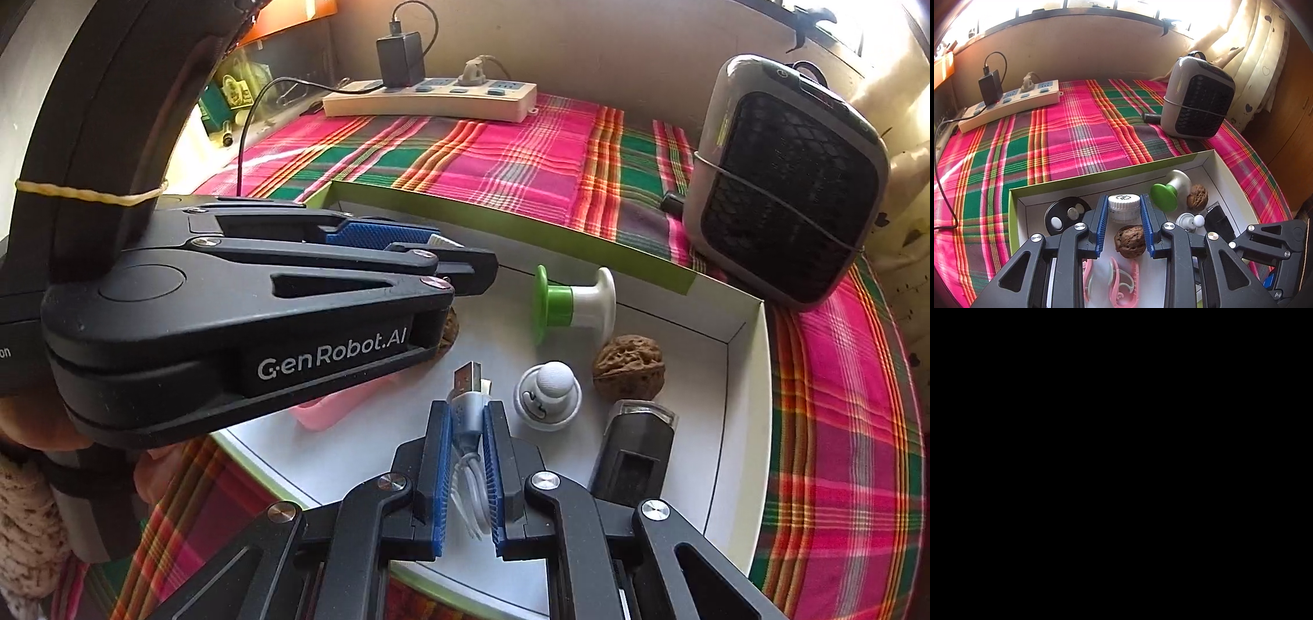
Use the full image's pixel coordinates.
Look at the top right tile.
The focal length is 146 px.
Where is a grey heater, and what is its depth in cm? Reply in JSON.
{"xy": [1196, 99], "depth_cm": 17.0}
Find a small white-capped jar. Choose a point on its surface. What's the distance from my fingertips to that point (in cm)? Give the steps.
Where the fingertips would meet: at (1123, 199), depth ≈ 13.1 cm
Small white-capped jar: at (1124, 209), depth ≈ 10.6 cm
Forward = object depth − fingertip depth = 10.6 − 13.1 = -2.5 cm
Right of the fingertips ≈ 0.1 cm
Down from the fingertips ≈ 0.2 cm
Straight-line distance = √(forward² + right² + down²) = √((-2.5)² + 0.1² + 0.2²) = 2.5 cm
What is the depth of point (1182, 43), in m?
0.351
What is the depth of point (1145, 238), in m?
0.083
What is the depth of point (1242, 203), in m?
0.132
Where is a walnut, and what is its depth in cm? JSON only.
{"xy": [1130, 241], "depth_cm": 9.7}
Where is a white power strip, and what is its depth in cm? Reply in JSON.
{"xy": [1010, 104], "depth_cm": 19.6}
